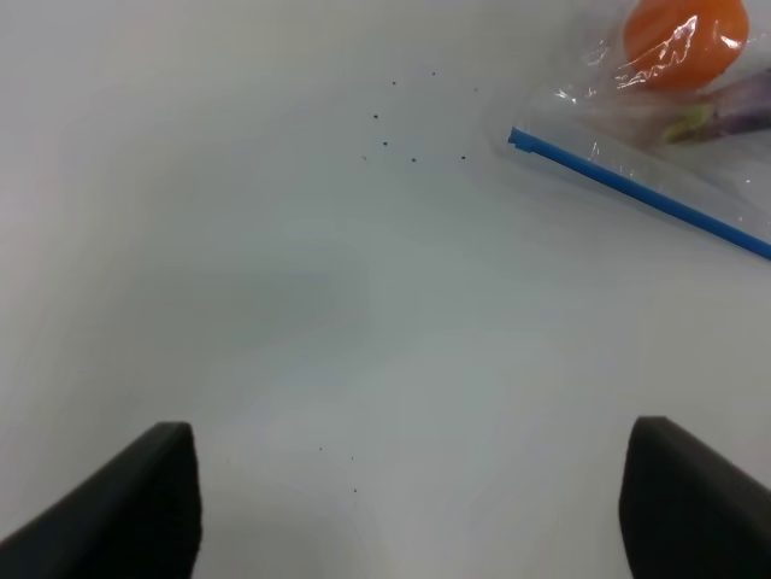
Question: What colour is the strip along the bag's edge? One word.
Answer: Blue

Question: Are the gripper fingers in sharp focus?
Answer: No, the dark gripper fingers at the bottom corners look blurry.

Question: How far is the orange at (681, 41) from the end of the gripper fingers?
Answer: 32.6cm

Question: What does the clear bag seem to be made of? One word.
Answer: Plastic

